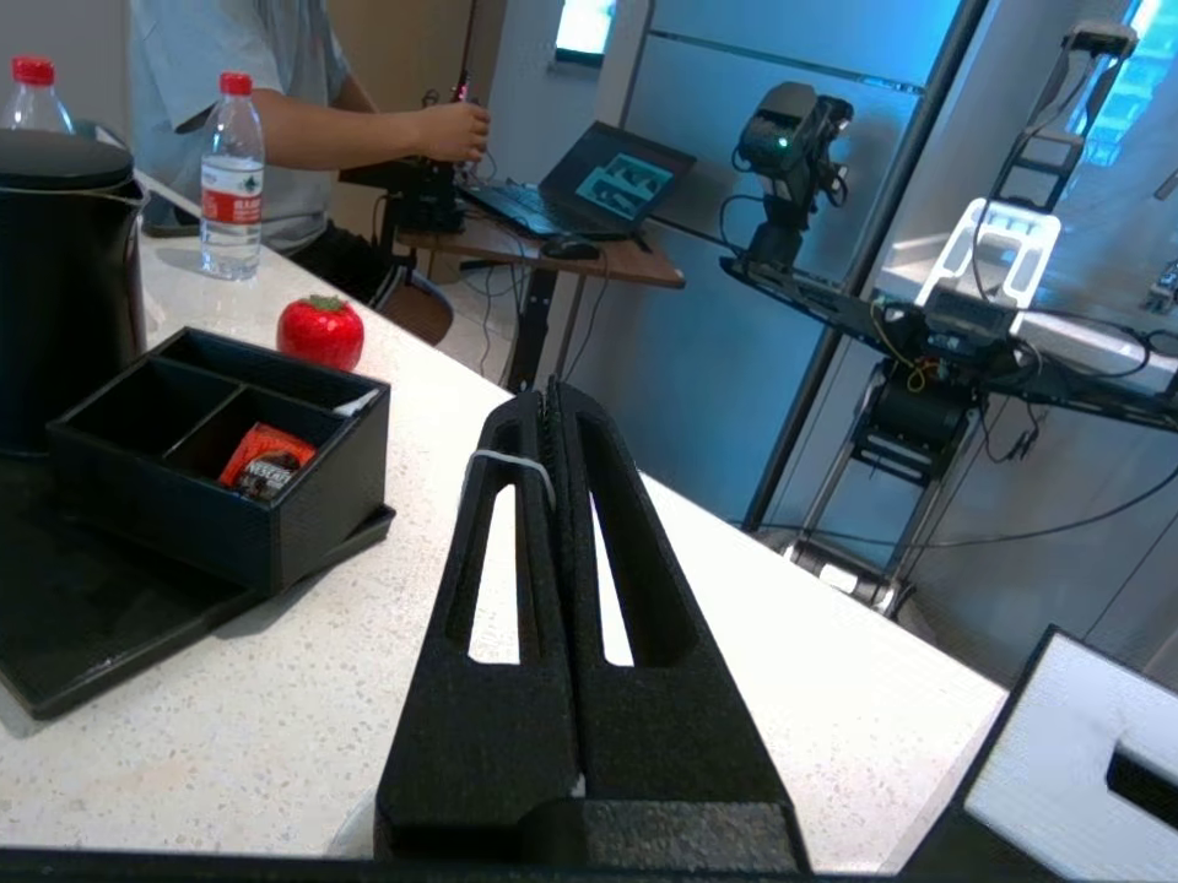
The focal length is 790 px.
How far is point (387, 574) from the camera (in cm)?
49.1
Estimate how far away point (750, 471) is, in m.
1.674
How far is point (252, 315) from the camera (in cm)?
80.1
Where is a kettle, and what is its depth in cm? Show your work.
Location: (33, 323)
Opposite edges: (0, 451), (5, 130)
Size in the image = sqrt((5 - 0)^2 + (451 - 130)^2) = 321 px
Actual size: about 20.6 cm
Distance = focal length * actual size / size in the image = 790 * 20.6 / 321 = 50.7 cm
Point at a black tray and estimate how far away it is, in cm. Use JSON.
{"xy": [71, 605], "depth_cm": 42.2}
